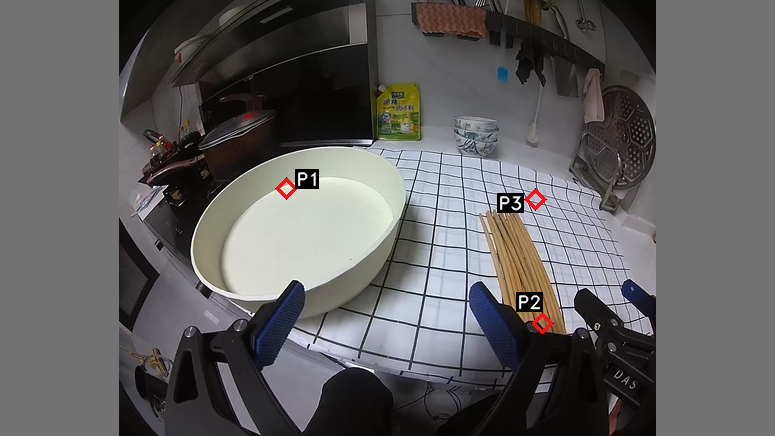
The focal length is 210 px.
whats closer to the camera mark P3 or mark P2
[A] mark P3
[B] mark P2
[B]

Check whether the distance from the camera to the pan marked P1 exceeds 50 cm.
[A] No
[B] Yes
[A]

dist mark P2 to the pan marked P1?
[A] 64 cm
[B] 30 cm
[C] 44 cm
[C]

